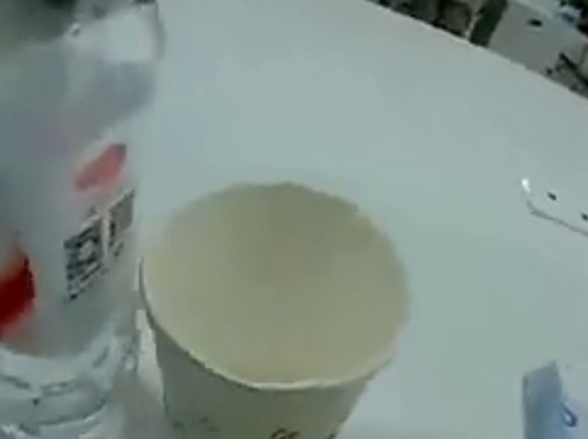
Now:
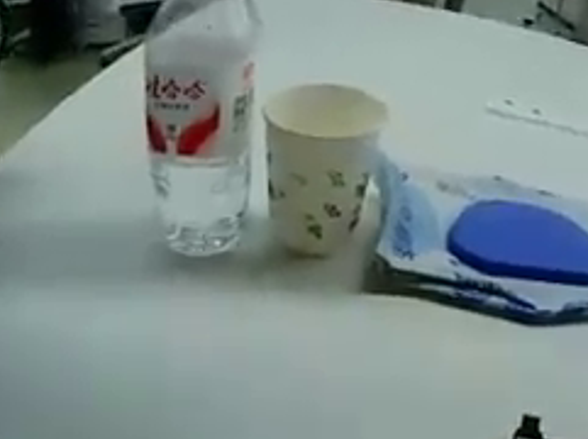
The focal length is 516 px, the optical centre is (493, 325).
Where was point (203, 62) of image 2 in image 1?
out of view
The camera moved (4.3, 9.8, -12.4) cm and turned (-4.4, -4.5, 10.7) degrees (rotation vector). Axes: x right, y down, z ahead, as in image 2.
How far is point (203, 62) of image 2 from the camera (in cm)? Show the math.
Match in image 1: out of view, so can't triangulate
Estimated depth ≈ 17.9 cm
